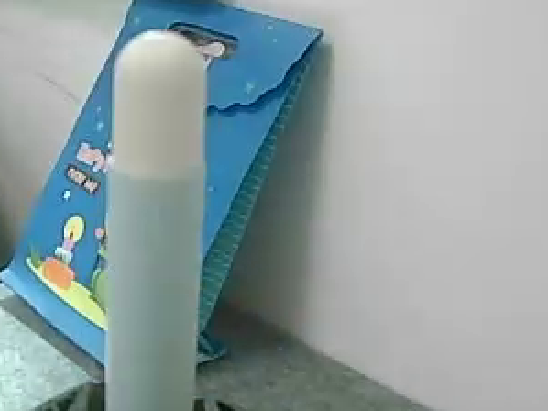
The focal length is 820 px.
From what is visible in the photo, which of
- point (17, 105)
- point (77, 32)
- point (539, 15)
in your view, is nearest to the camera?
point (539, 15)

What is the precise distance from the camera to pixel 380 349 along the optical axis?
573 millimetres

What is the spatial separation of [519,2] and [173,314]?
39.9 cm

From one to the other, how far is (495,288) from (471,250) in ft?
0.088

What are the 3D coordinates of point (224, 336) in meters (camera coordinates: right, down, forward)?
(-0.037, 0.099, 0.617)

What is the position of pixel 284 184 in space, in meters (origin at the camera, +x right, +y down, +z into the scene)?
(0.008, -0.015, 0.604)

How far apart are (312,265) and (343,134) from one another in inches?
3.99

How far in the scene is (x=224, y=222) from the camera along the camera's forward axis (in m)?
0.548

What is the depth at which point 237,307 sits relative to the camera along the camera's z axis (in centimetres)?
66.0

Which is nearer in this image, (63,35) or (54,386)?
(54,386)

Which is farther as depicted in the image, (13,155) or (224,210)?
(13,155)

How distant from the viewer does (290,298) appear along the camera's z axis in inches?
24.58

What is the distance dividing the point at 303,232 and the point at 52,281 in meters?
0.197

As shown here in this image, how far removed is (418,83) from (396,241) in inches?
4.04

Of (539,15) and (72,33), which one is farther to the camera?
(72,33)

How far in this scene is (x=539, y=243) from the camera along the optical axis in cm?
48.0

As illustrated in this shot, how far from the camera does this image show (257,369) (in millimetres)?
576

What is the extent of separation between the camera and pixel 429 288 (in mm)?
537

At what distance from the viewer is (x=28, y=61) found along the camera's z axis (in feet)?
2.710

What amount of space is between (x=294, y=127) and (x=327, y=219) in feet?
0.225

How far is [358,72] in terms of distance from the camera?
54.3 cm

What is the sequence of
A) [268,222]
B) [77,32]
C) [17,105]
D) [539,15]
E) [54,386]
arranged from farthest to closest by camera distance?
[17,105] > [77,32] > [268,222] > [54,386] > [539,15]

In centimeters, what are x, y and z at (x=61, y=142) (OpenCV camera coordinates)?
(-21.2, -6.3, 81.4)
